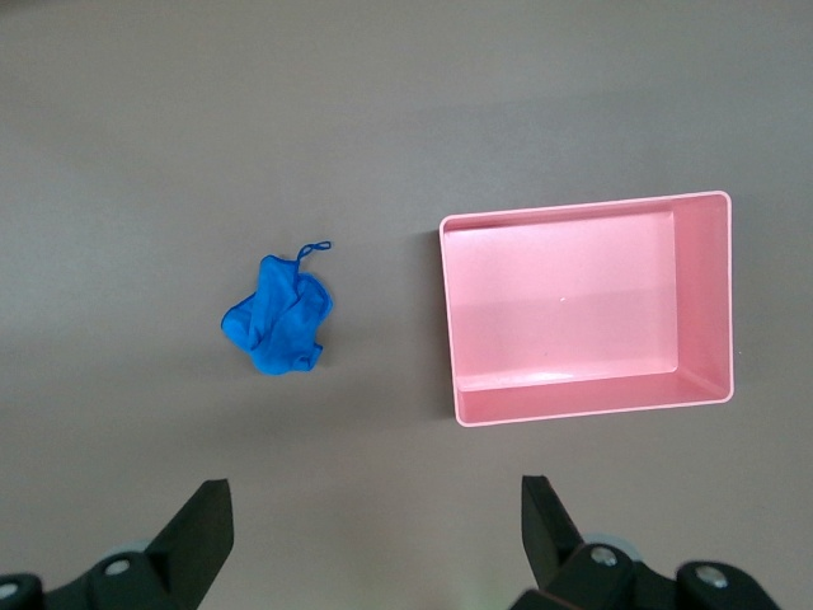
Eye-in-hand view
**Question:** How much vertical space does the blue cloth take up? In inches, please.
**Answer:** 1.3 in

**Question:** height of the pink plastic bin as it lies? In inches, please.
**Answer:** 3.2 in

